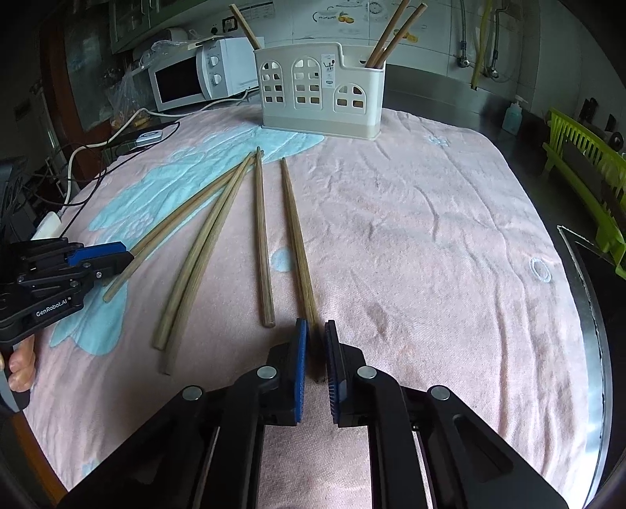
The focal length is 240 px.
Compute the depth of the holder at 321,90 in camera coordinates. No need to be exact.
approx. 11 in
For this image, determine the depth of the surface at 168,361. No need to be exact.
approx. 5 in
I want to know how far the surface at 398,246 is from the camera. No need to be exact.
approx. 7 in
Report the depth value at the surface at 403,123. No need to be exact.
approx. 14 in
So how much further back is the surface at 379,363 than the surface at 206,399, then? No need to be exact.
approx. 2 in
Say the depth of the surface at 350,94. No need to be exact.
approx. 10 in
